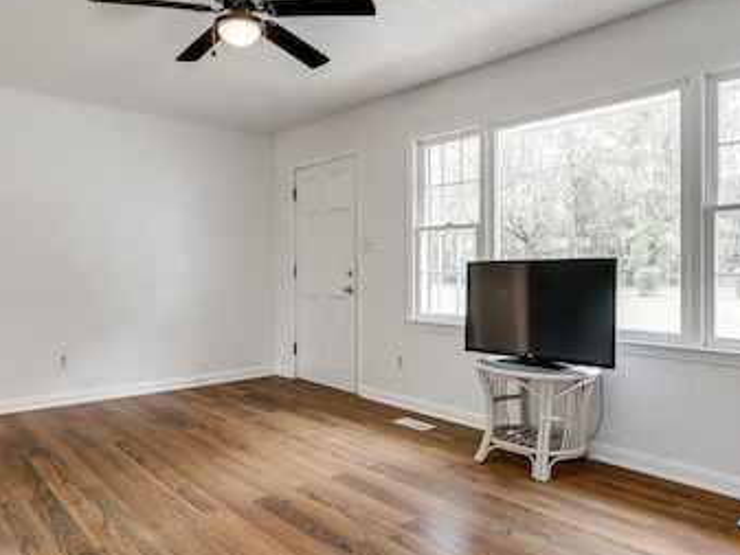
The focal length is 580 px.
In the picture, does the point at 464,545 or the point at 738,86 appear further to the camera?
the point at 738,86

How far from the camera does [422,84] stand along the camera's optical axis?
4451 millimetres

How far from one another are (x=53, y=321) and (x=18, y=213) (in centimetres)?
90

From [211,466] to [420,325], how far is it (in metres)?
1.91

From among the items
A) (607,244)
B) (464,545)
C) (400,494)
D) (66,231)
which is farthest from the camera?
(66,231)

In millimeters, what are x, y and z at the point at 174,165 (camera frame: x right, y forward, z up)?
(-1847, 5319, 1053)

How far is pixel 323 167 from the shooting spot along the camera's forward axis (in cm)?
547

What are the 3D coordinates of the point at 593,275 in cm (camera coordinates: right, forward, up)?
(119, 314, 1)

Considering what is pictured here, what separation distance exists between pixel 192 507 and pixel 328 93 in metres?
3.22

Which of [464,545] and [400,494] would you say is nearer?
[464,545]

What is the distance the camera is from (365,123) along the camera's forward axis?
4.99 metres

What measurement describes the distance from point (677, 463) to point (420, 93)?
3051 millimetres

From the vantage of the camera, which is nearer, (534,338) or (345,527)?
(345,527)

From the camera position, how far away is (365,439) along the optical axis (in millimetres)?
3820

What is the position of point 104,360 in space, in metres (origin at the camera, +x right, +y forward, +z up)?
(-2.31, 4.90, -0.72)

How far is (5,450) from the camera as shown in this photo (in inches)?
139

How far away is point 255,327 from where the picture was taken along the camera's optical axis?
5957 mm

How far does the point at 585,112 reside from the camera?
353 centimetres

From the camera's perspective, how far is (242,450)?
358 centimetres

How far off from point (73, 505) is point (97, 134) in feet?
10.7

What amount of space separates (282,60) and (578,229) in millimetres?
2212

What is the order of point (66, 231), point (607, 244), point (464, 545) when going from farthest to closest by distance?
point (66, 231), point (607, 244), point (464, 545)

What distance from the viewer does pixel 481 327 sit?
3662 mm
